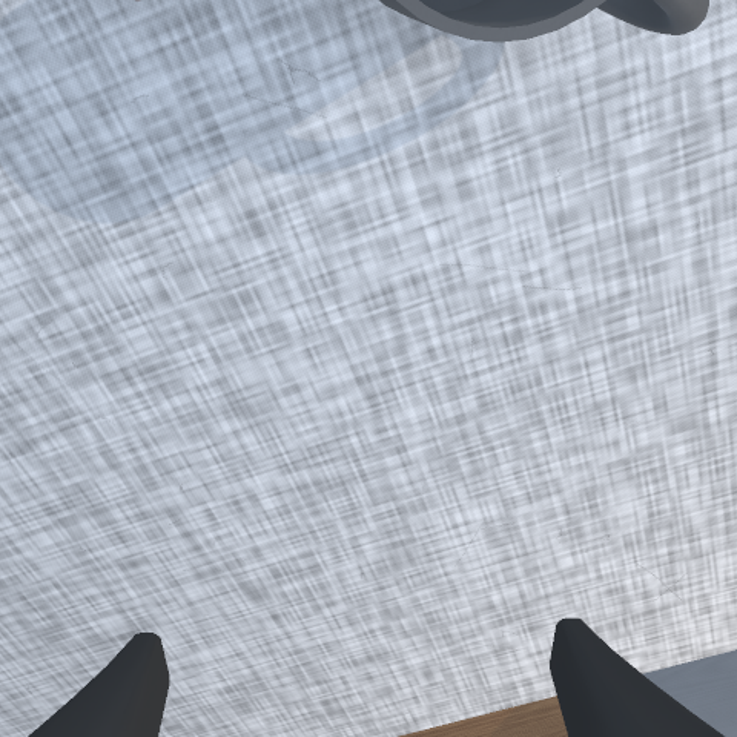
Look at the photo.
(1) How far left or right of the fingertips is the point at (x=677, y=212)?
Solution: Right 0.139 metres
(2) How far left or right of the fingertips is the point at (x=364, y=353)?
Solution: Right 0.007 metres
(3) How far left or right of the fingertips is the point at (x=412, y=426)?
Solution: Right 0.031 metres
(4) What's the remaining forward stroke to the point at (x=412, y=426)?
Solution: 0.201 metres
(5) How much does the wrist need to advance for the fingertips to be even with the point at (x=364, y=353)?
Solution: 0.200 metres
